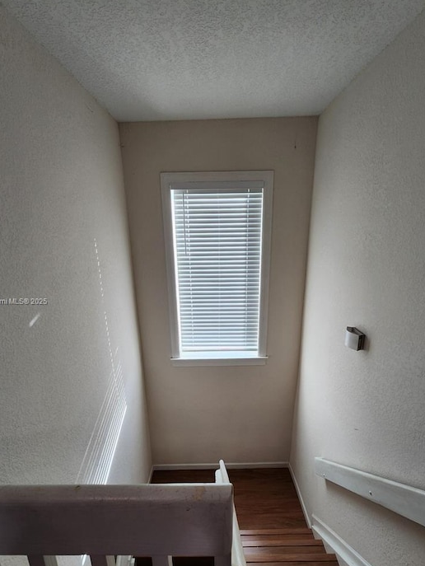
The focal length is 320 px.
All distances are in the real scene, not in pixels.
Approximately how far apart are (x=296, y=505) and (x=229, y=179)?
2.94m

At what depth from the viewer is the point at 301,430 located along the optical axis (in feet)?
9.28

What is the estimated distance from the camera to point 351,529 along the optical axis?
171 centimetres

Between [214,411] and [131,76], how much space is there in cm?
276

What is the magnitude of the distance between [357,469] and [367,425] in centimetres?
28

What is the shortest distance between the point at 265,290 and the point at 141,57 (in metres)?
1.83

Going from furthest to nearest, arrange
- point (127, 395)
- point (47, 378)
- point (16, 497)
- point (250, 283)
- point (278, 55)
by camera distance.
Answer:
point (250, 283) > point (127, 395) > point (278, 55) > point (47, 378) > point (16, 497)

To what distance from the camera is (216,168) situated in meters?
2.52

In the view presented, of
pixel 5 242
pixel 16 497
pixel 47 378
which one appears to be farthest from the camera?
pixel 47 378

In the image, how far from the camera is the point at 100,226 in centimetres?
195

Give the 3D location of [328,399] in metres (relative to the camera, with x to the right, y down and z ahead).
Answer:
(0.79, 0.81, 2.16)

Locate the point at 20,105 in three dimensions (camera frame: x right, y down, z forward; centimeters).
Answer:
(-68, -62, 114)

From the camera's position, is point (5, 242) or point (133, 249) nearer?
point (5, 242)

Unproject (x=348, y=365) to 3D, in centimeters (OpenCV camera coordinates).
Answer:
(79, 48, 183)

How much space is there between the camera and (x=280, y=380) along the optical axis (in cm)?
301

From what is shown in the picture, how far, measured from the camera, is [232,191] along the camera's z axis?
2553mm

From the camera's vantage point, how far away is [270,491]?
2.99m

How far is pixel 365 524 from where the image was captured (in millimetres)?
1558

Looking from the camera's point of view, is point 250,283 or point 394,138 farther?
point 250,283

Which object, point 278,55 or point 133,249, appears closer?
point 278,55

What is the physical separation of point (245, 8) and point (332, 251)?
136cm

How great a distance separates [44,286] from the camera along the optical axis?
124 cm

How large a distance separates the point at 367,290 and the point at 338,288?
39 centimetres
